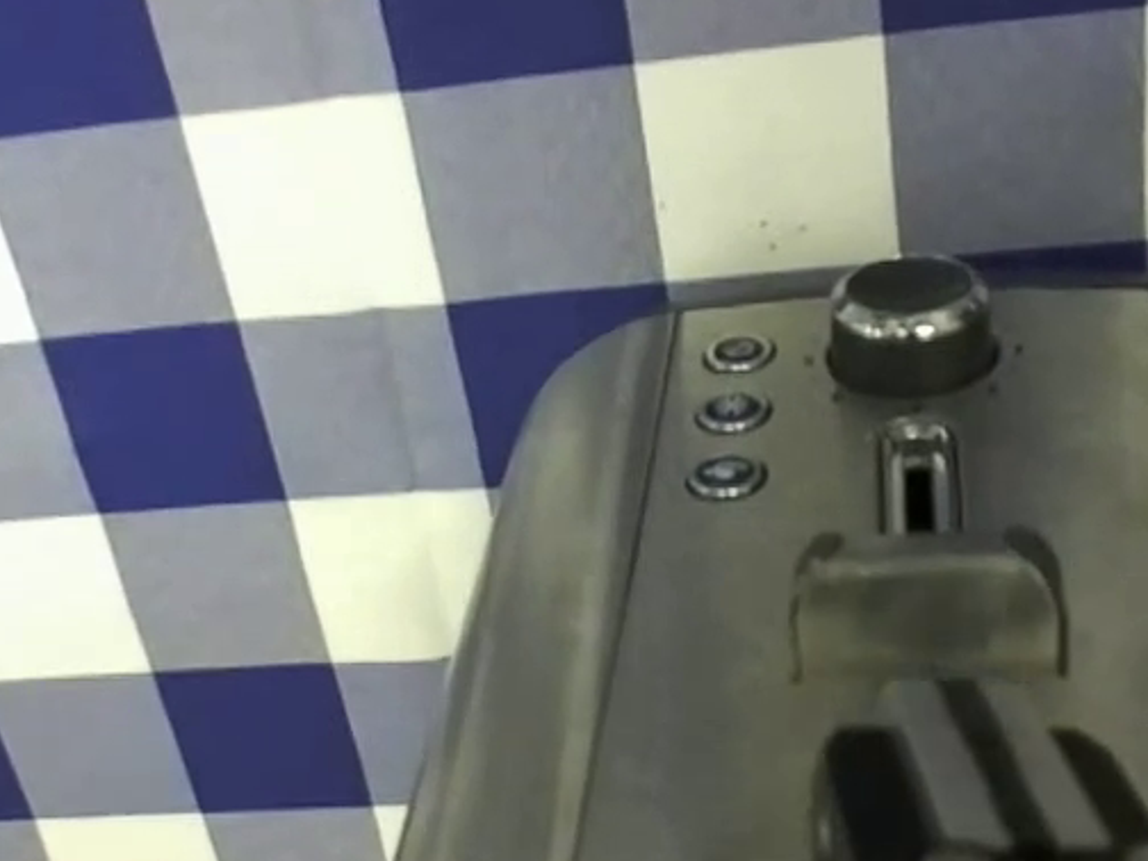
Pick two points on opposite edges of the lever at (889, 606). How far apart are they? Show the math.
True span ≈ 3.1 cm
Endpoints: (791, 608), (1059, 605)
Span in pixels = sqrt((1059 - 791)^2 + (608 - 605)^2) = 268 px
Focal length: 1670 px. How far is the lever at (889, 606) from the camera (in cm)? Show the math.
Distance from the camera = focal length * true span / span in pixels = 1670 * 3.1 / 268 = 19.3 cm
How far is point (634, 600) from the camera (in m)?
0.228
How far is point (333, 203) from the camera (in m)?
0.315
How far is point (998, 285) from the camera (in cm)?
29.3
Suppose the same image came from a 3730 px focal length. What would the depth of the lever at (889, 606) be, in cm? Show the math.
Distance from the camera = focal length * true span / span in pixels = 3730 * 3.1 / 268 = 43.1 cm
